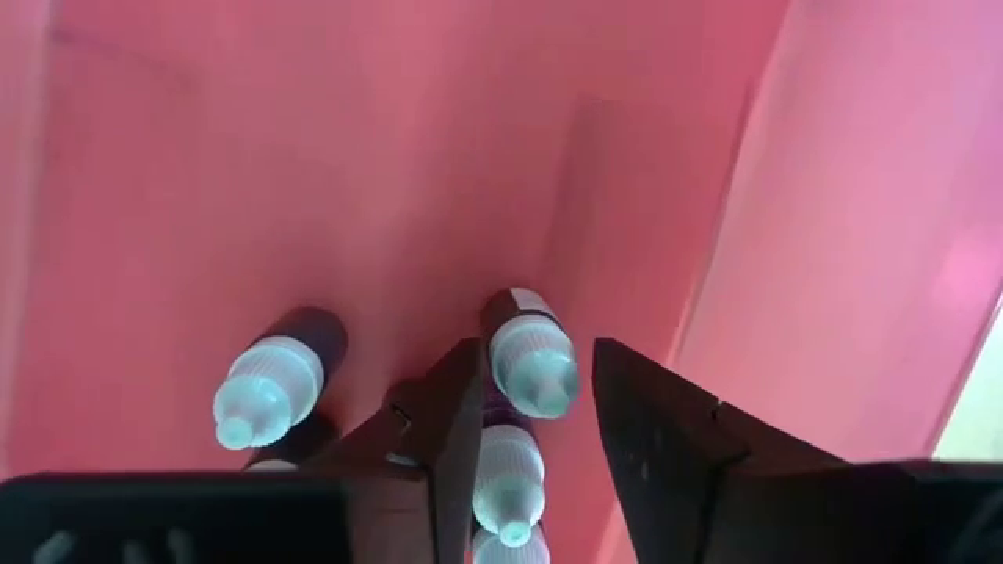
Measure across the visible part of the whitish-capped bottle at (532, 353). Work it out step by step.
True size ≈ 1.7 cm
Edges: (490, 363), (571, 344)
Apparent size = √((571 − 490)² + (363 − 344)²) = 83 px
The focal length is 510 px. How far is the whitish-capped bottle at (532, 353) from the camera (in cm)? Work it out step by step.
Distance from the camera = focal length × true size / apparent size = 510 × 1.7 / 83 = 10.4 cm
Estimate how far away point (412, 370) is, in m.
0.14
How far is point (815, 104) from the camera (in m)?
0.14
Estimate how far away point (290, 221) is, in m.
0.13
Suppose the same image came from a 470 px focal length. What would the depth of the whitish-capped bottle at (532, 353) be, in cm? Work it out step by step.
Distance from the camera = focal length × true size / apparent size = 470 × 1.7 / 83 = 9.6 cm
